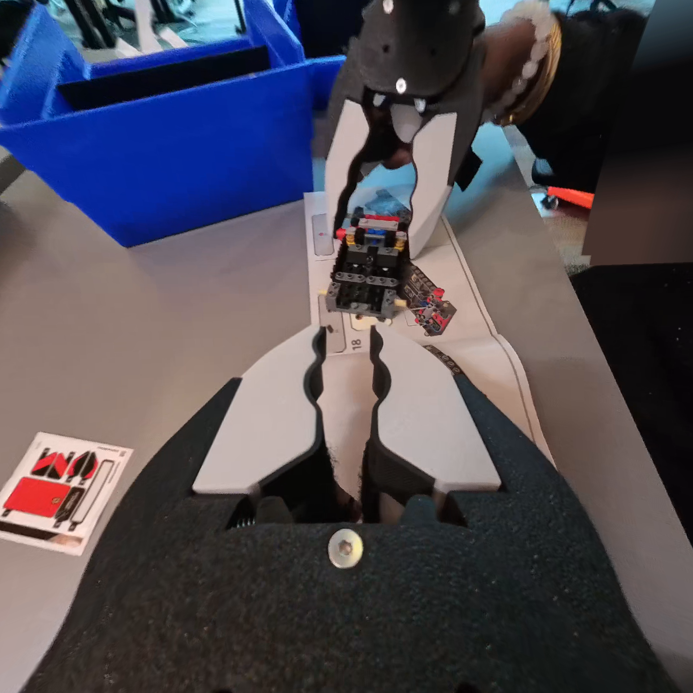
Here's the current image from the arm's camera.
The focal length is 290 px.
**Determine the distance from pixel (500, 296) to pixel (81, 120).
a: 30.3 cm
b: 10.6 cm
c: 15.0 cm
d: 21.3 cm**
a

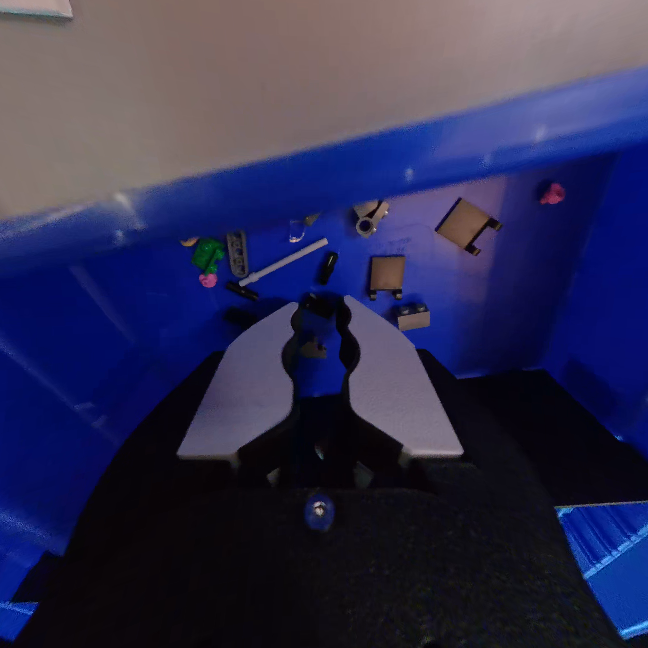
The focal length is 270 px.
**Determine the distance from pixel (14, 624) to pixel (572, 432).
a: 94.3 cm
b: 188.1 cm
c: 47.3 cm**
c

